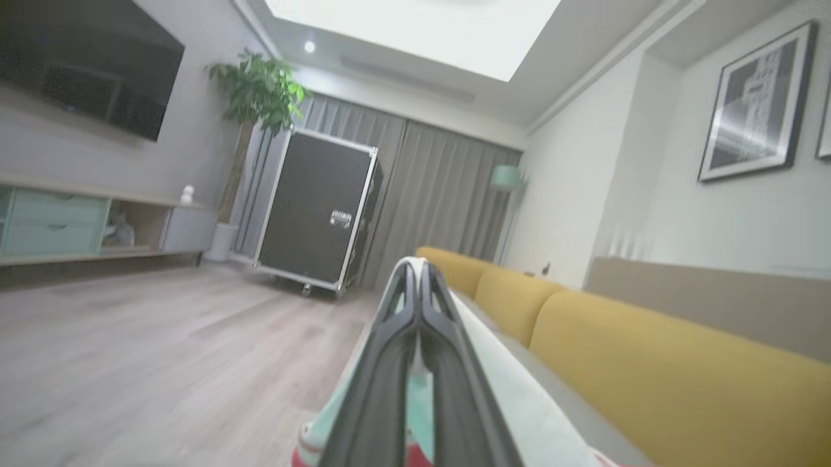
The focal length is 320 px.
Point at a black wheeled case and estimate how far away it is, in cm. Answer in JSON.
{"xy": [318, 215], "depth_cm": 251.1}
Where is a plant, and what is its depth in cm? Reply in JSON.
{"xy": [259, 90], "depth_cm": 270.9}
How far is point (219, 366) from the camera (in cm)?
125.3
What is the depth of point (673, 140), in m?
1.794
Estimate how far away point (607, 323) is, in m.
1.117
